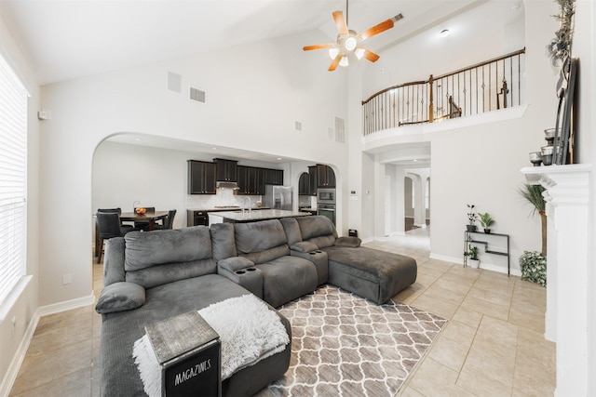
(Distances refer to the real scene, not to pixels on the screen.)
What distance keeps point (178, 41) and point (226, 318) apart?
3.37m

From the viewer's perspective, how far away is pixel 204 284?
2.28 m

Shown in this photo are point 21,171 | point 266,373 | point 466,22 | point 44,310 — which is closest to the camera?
point 266,373

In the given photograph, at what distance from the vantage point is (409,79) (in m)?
7.27

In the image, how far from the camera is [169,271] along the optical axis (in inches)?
94.4

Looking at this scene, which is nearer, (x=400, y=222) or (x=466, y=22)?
(x=466, y=22)

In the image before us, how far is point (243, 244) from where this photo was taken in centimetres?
305

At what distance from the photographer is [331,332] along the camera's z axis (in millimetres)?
2295

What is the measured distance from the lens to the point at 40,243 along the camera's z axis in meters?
2.55

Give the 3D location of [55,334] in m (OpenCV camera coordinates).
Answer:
(-2.44, 1.37, 2.24)

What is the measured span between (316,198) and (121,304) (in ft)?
21.0

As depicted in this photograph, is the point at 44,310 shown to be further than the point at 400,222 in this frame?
No

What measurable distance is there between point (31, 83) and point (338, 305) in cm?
410

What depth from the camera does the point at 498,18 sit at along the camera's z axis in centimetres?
499

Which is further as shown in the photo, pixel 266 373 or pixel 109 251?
pixel 109 251

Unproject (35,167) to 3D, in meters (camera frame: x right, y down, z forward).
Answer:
(-2.82, -0.33, 2.40)

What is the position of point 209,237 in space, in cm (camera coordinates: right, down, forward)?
(-111, 49, 278)

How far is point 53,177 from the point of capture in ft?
8.49

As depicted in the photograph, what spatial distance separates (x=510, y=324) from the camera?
2.44m

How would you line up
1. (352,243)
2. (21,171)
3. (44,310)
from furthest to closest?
(352,243)
(44,310)
(21,171)

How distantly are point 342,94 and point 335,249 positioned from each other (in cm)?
475

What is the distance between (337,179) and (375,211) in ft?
5.26

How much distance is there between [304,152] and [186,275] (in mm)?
3827
